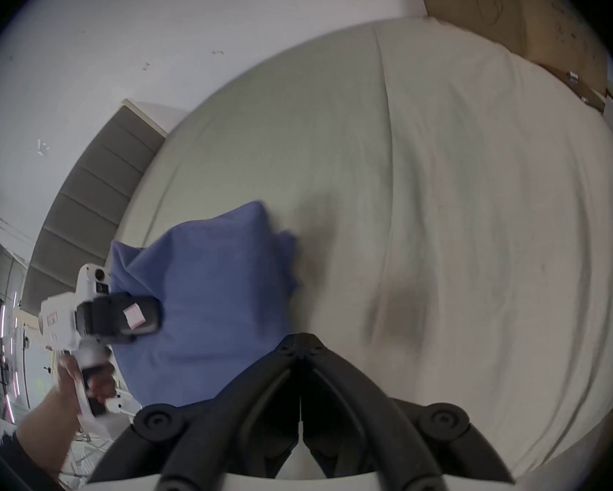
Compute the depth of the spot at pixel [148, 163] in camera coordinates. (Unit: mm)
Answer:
Roughly 824 mm
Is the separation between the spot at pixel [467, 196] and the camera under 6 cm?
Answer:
Nope
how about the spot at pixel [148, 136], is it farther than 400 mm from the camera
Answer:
Yep
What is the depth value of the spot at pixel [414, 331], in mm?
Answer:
Roughly 113 mm
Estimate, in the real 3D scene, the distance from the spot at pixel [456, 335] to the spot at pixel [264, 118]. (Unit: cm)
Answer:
Roughly 38.6 cm
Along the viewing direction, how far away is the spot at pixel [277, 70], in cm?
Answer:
Roughly 45.3 cm
